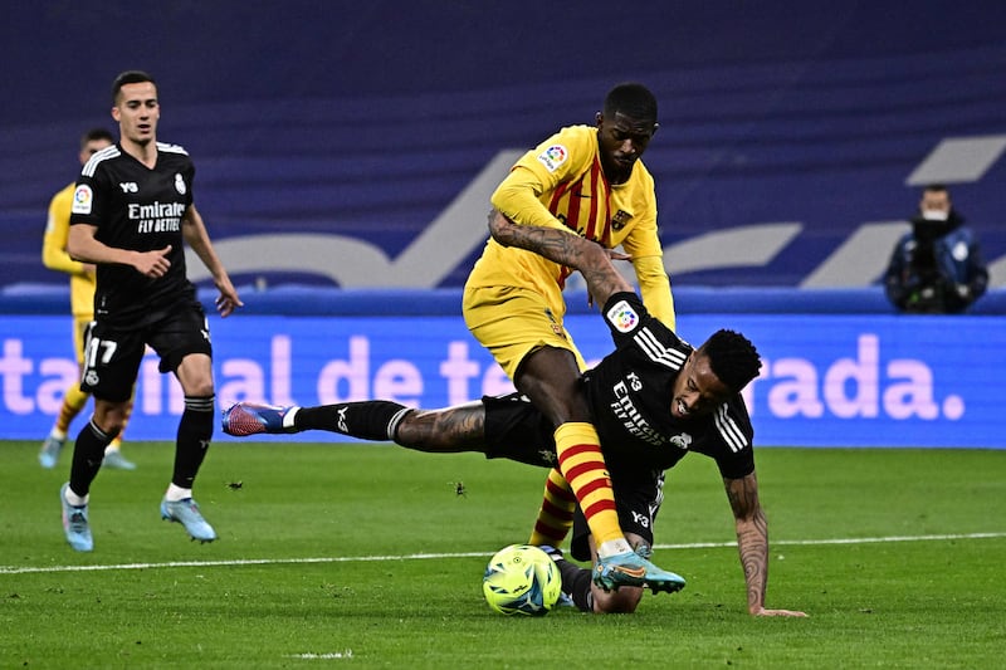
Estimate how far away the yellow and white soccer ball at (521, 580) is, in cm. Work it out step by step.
Endpoints: (482, 581), (561, 581)
True size ≈ 28.7 cm
Size in pixels = 561 - 482 = 79 px
Focal length ≈ 4220 px
Distance = focal length × true size / size in pixels = 4220 × 28.7 / 79 = 1533.1 cm
